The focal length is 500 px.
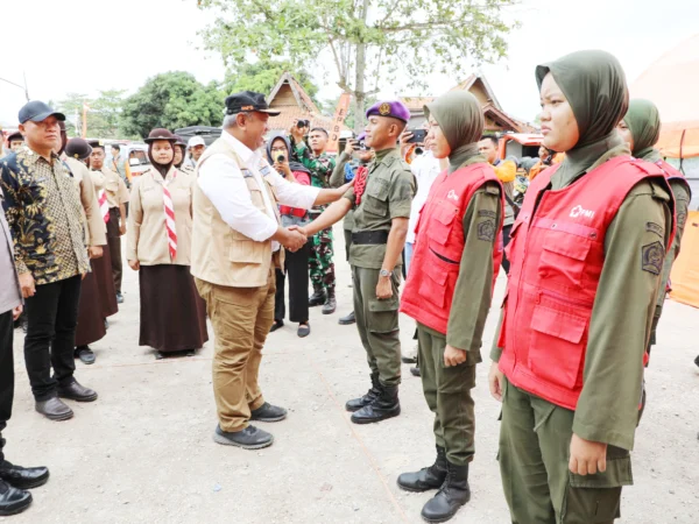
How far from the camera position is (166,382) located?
404 centimetres

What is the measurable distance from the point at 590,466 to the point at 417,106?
2320cm

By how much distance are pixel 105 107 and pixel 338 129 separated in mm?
59064

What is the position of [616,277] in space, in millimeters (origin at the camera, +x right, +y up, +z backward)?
(690, -41, -1287)

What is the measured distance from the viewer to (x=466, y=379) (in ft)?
7.88

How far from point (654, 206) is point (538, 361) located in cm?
54

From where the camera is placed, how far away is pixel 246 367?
10.7 feet

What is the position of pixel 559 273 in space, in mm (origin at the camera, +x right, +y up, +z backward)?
(606, -32, -1438)

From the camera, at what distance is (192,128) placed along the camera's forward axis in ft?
69.2

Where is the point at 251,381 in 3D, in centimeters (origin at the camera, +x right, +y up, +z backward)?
(-67, -81, -338)

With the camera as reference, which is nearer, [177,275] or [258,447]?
[258,447]

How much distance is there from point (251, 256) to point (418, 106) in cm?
2144

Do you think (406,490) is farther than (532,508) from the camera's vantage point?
Yes

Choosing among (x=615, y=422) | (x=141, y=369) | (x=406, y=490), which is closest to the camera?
(x=615, y=422)

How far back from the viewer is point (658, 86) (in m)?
7.71

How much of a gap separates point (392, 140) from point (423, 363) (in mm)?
1507

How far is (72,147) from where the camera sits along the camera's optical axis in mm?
5453

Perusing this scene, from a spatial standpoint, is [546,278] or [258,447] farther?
[258,447]

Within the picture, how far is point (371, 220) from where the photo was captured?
132 inches

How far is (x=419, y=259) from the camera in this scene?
255cm

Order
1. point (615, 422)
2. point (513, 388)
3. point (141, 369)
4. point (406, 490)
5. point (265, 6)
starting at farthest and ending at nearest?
point (265, 6)
point (141, 369)
point (406, 490)
point (513, 388)
point (615, 422)

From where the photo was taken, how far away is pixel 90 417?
3475mm

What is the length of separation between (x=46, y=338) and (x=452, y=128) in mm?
2975
